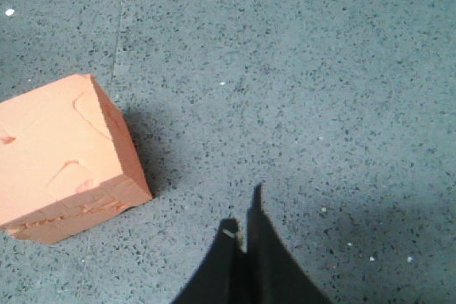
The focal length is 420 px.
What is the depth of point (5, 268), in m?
0.24
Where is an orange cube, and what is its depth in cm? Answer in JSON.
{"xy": [58, 170], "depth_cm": 19.4}
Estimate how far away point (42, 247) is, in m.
0.24
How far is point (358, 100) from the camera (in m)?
0.27
